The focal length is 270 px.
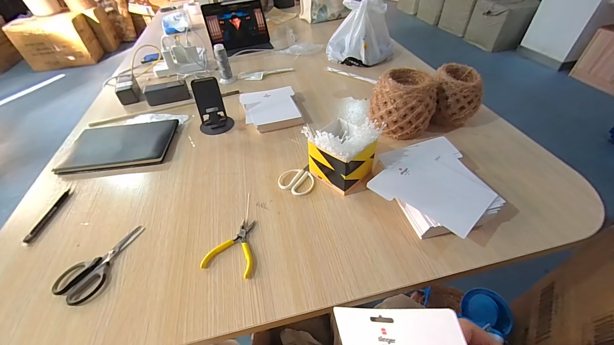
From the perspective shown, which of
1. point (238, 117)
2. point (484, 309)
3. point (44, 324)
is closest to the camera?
point (44, 324)

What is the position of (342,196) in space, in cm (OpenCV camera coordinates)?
(7.5, 5.0, 56.4)

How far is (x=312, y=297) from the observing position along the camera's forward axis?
41.9cm

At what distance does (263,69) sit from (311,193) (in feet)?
2.217

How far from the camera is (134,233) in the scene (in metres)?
0.520

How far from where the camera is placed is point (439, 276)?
43.4 centimetres

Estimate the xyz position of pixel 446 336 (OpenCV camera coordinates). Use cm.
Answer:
(12.4, 14.6, 24.1)

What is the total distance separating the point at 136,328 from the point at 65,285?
0.516 feet

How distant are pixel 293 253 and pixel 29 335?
40.5 cm

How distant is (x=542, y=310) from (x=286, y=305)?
33.16 inches

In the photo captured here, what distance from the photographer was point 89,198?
59.2 centimetres

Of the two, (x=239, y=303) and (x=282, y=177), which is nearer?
(x=239, y=303)

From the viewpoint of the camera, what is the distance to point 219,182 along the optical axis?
0.612m

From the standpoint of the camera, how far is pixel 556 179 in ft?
1.922

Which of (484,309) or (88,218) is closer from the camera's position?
(88,218)

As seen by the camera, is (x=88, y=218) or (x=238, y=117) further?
(x=238, y=117)

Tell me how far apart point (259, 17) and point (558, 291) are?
1490 mm

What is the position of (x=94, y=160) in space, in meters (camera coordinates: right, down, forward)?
(-0.531, -0.030, 0.673)

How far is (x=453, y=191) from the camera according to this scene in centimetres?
49.1

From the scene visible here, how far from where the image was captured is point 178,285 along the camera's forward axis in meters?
0.442

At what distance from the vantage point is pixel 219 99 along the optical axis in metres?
0.719

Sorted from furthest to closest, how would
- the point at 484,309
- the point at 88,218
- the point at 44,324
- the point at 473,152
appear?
the point at 484,309 > the point at 473,152 > the point at 88,218 > the point at 44,324

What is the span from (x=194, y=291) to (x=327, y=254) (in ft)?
0.738
